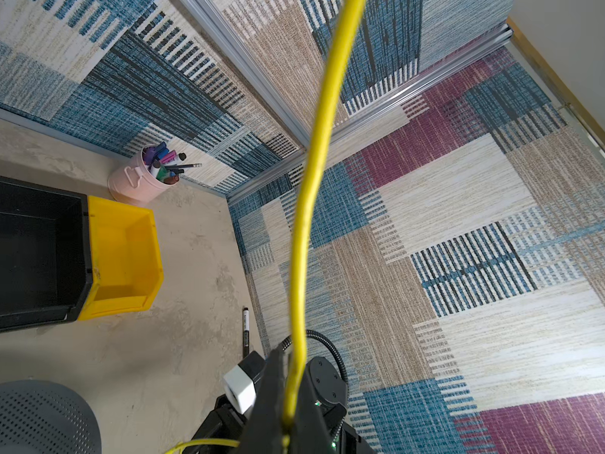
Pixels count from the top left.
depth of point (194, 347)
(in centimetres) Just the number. 57.7
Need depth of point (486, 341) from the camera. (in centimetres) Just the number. 63.6
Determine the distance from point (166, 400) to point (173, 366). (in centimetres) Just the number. 5.5
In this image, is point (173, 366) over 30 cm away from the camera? Yes
